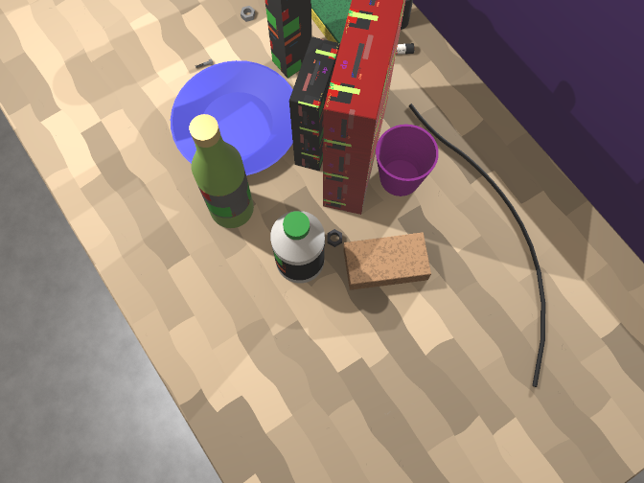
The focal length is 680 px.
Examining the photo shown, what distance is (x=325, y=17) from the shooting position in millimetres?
973

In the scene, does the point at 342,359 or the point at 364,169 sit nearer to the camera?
the point at 364,169

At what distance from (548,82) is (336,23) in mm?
674

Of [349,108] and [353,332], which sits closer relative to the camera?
[349,108]

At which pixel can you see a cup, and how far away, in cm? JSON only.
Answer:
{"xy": [405, 158], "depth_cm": 92.8}

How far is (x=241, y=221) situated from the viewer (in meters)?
0.897

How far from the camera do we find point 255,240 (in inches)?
35.52

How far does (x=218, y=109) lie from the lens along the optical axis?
3.144 feet

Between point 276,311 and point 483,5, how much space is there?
0.967 meters

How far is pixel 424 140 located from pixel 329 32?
0.230 metres

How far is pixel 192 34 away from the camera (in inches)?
39.47

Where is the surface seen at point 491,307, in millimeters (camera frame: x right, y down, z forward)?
(214, 83, 874)

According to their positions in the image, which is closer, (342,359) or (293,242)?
(293,242)

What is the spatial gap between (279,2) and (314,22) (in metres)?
0.192

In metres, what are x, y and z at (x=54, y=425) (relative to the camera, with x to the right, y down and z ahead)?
(-0.677, 0.464, 1.687)

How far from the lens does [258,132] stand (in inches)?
37.28

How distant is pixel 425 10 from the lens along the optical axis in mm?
1730

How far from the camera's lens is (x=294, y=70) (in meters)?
0.972

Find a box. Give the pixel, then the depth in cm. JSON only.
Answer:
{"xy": [311, 102], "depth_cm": 76.9}

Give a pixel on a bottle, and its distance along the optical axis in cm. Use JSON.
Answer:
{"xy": [219, 174], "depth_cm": 76.0}
